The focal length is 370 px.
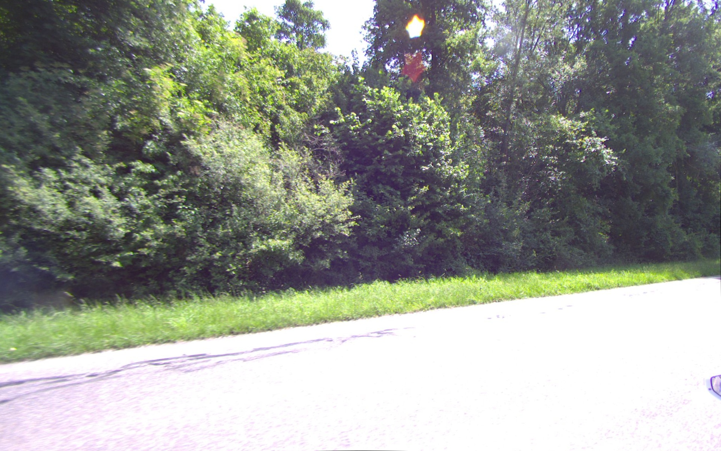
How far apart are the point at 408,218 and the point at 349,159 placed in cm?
293

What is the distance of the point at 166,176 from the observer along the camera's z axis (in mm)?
7682

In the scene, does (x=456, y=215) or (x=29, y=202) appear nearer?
(x=29, y=202)

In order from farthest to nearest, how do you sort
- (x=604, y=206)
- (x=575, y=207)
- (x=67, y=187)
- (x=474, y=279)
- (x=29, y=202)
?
(x=604, y=206)
(x=575, y=207)
(x=474, y=279)
(x=67, y=187)
(x=29, y=202)

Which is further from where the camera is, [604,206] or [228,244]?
[604,206]

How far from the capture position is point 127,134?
7736mm

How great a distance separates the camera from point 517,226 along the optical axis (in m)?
14.7

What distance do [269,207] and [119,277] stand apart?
21.8 ft

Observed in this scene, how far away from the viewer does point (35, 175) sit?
7.10 m

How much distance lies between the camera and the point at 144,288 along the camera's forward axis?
2455mm

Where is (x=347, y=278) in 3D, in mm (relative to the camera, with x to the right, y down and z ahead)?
(-422, 1325, 10104)

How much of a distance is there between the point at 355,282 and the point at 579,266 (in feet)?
33.3

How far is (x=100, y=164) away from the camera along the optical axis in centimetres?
754

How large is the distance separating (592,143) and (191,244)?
1506cm

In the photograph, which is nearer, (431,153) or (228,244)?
(228,244)

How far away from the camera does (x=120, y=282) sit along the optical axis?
2311 millimetres

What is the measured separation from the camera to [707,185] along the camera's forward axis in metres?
28.0

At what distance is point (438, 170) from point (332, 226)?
3.63 m

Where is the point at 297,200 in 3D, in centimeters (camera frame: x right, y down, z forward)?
(-177, -72, 1002)

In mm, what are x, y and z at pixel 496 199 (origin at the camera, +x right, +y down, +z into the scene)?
(5206, -1066, 14487)

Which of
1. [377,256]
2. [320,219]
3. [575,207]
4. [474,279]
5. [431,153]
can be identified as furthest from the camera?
[575,207]

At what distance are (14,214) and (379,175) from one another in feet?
27.5

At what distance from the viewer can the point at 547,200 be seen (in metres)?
14.8
